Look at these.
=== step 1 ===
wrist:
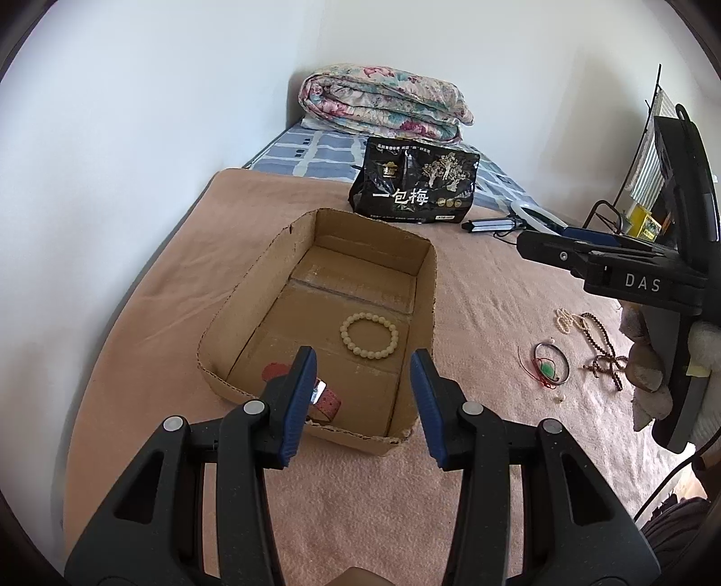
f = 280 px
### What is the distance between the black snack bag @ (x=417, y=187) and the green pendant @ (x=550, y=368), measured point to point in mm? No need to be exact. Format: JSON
{"estimate_mm": 369}

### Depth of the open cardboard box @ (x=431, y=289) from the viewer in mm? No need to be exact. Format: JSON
{"estimate_mm": 294}

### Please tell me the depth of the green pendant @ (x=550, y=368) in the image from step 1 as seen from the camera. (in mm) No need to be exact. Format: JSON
{"estimate_mm": 301}

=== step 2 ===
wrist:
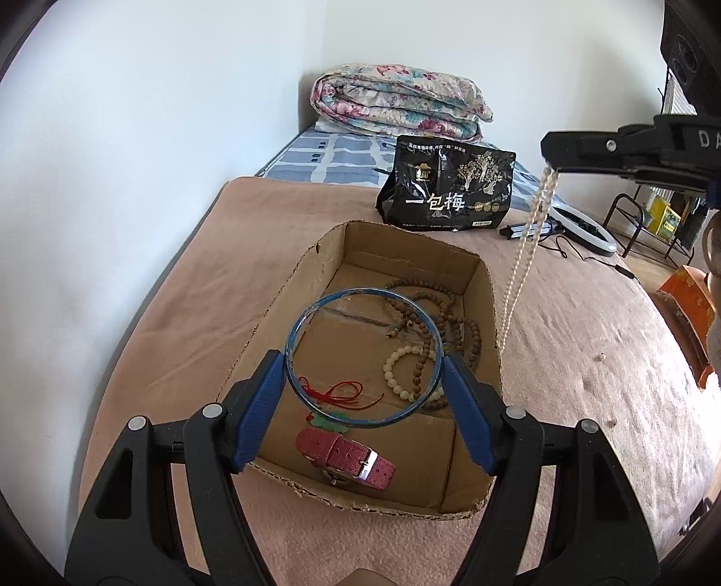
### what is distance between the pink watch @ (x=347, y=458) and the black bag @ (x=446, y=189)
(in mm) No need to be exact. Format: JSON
{"estimate_mm": 396}

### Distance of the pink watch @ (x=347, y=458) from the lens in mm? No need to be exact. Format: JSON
{"estimate_mm": 130}

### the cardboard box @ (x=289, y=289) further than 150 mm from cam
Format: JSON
{"estimate": true}

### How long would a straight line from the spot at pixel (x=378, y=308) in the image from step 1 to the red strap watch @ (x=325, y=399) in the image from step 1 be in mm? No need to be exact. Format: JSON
{"estimate_mm": 157}

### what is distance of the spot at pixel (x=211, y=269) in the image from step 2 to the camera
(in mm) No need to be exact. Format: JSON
{"estimate_mm": 316}

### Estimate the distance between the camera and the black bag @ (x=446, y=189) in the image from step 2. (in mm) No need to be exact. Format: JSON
{"estimate_mm": 408}

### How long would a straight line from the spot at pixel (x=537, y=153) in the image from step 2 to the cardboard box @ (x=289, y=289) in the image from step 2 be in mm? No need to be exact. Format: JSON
{"estimate_mm": 1905}

